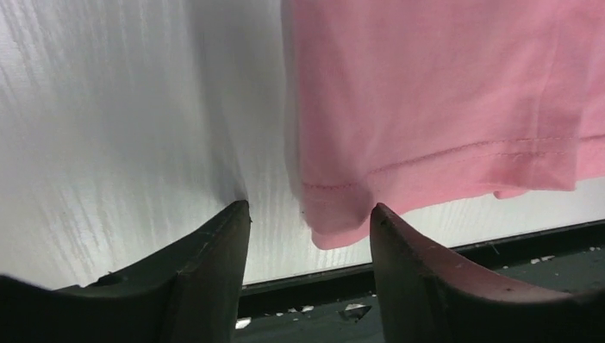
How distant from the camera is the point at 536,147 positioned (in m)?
0.163

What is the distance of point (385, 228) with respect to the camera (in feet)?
0.386

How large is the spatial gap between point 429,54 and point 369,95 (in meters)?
0.025

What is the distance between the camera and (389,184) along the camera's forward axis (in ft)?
0.531

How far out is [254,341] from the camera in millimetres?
206

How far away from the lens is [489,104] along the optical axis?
0.149m

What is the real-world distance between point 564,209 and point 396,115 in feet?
0.458

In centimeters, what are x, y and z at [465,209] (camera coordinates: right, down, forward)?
(8.3, 1.9, 18.7)

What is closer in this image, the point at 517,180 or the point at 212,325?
the point at 212,325

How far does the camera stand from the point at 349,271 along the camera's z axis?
196mm

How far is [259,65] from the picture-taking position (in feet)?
0.384

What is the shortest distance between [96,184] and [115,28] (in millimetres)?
55

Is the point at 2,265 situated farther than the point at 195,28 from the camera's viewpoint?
Yes

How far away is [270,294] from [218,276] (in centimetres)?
9.3

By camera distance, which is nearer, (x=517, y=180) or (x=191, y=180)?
(x=191, y=180)

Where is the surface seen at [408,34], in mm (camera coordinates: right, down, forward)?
(36, -46, 123)

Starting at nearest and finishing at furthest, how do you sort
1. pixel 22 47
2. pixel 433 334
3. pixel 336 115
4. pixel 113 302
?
pixel 113 302 < pixel 433 334 < pixel 22 47 < pixel 336 115

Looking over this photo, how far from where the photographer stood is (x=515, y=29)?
0.132m

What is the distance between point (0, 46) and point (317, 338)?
0.200 m

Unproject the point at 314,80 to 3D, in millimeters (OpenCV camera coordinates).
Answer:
(4, -31, 124)

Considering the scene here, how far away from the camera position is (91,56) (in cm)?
10.4

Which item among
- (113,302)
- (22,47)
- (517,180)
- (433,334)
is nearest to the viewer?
(113,302)

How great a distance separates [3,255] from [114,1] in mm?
103
